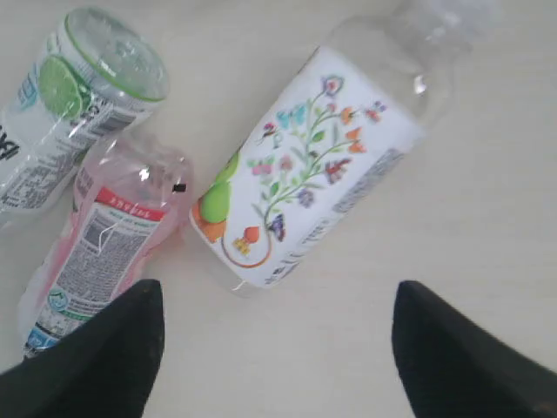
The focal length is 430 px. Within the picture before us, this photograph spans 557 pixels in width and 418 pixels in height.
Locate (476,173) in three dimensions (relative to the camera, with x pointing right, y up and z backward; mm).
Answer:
(101, 9, -219)

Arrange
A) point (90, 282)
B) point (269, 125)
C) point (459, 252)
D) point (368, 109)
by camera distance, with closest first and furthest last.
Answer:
point (368, 109), point (269, 125), point (459, 252), point (90, 282)

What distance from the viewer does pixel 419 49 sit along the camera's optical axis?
0.625 ft

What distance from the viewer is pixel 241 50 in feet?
0.865

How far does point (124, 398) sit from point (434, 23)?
189mm

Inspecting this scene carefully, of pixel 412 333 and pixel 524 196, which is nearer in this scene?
pixel 412 333

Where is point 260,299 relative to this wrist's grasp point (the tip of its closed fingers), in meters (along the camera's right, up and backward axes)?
(-0.010, -0.037, -0.156)

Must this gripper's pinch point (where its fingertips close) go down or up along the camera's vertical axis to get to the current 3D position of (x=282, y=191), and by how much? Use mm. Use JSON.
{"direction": "up", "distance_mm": 32}

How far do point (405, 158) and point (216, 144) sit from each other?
0.387 ft

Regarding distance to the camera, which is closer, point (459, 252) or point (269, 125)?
point (269, 125)

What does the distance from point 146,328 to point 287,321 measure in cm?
17.7

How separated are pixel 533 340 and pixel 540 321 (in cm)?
1.0

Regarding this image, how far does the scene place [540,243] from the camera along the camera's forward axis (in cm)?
21.1

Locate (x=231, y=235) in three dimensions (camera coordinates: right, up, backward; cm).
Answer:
(-2.2, -2.1, -20.9)

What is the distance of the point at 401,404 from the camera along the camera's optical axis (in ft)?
0.809

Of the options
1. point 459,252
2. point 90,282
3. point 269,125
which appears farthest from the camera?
point 90,282

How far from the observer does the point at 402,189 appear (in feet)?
0.766

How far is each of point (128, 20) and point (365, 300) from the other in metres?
0.240

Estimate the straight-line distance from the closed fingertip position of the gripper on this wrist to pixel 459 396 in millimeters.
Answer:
52

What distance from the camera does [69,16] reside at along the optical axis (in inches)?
9.37

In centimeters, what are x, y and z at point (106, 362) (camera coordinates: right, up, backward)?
(-3.3, -3.3, -8.4)

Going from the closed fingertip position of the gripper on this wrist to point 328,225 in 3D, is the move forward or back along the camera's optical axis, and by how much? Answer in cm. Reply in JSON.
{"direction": "forward", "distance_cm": 8.3}

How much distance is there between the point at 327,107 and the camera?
0.184 meters

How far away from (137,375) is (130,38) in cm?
23.1

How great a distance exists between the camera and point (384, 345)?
24.7 cm

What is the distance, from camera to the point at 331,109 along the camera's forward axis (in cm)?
18.4
